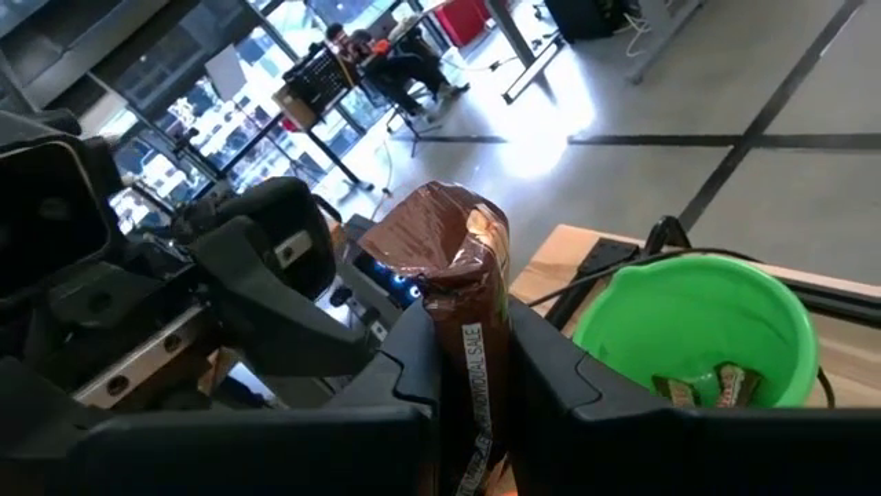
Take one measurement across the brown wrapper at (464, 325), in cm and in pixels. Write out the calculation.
True size: about 5.0 cm
Edge pixels: (418, 188), (505, 448)
Size in the image = sqrt((505 - 418)^2 + (448 - 188)^2) = 274 px
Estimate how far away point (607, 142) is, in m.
2.352
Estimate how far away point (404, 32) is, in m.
4.038
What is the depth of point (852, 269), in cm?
120.2
